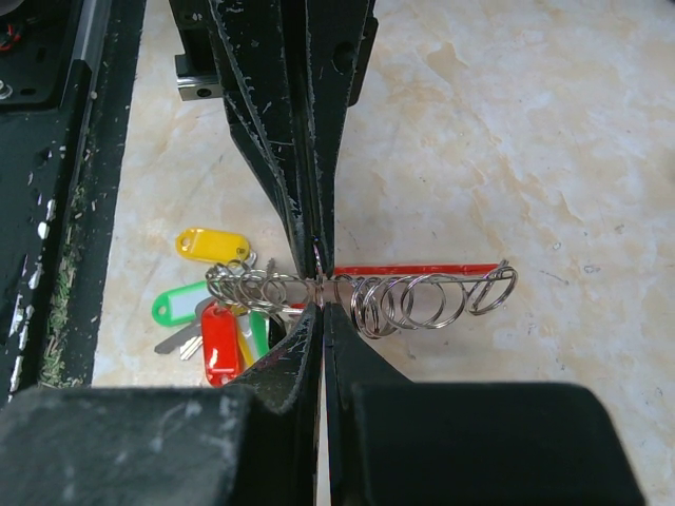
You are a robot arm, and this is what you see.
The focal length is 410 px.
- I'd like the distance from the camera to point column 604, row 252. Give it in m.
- The depth is 0.266 metres.
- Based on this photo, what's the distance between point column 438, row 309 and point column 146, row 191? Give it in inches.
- That's roughly 8.2 inches.
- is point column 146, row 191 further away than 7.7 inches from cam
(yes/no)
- yes
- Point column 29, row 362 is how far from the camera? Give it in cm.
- Maybe 24.5 centimetres.
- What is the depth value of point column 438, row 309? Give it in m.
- It's 0.253 metres away.
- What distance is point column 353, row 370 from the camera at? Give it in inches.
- Point column 353, row 370 sits about 3.4 inches away.
